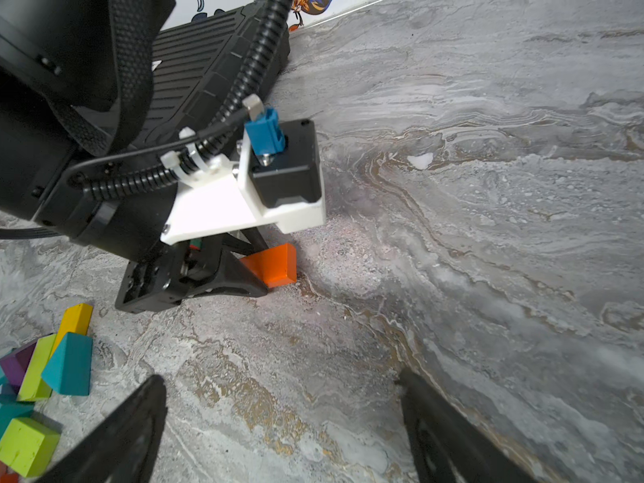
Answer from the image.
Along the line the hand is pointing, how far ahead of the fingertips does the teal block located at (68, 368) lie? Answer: 11.8 centimetres
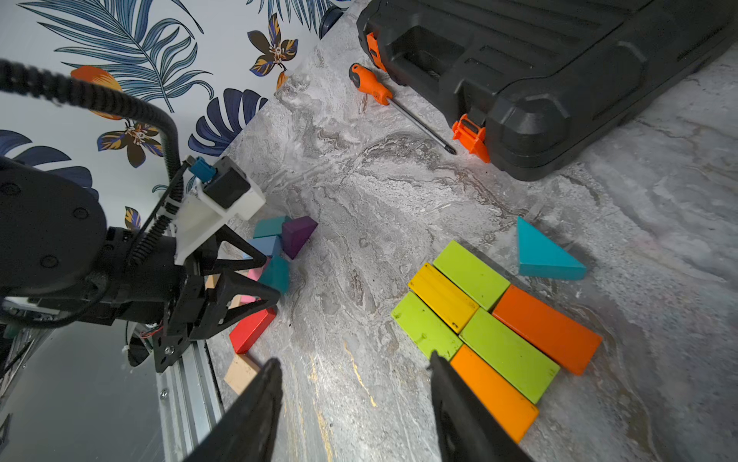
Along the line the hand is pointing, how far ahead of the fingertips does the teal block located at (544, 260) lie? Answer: 10.3 centimetres
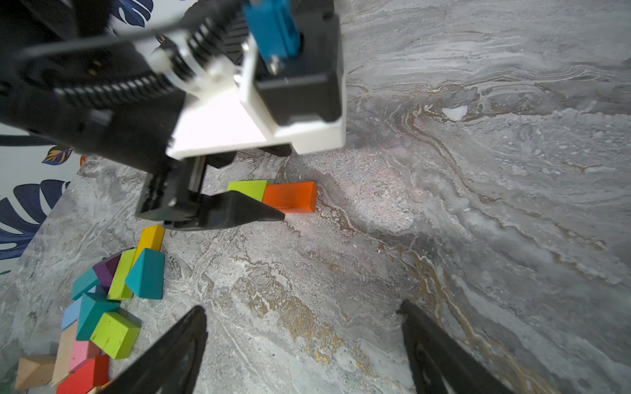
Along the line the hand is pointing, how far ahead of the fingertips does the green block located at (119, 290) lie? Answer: 13.9 centimetres
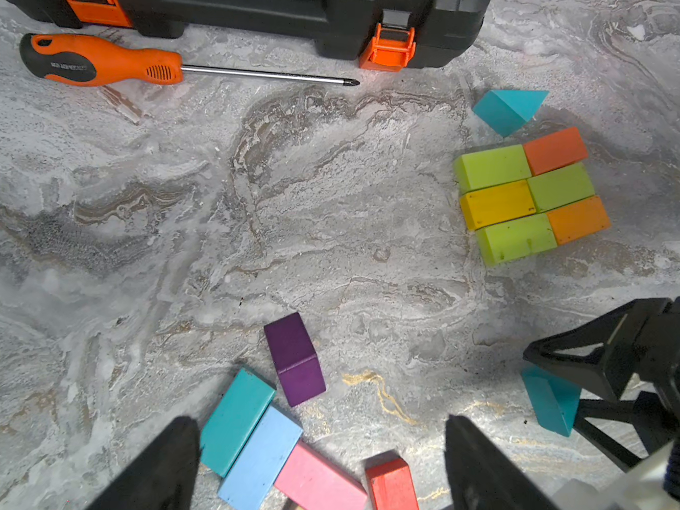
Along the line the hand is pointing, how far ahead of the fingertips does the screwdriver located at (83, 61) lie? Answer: 21.9 centimetres
